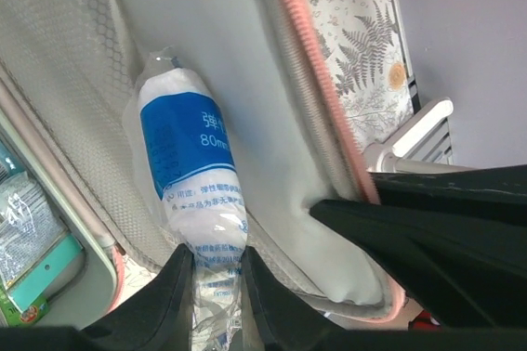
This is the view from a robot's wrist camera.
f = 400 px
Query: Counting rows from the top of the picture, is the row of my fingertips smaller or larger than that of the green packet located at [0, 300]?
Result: The row number is smaller for the fingertips.
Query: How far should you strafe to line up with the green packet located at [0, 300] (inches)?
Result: 7.1 inches left, more or less.
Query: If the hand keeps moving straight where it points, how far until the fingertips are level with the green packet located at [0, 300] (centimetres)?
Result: Around 6.1 centimetres forward.
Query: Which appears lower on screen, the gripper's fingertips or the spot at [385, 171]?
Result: The gripper's fingertips are lower in the image.
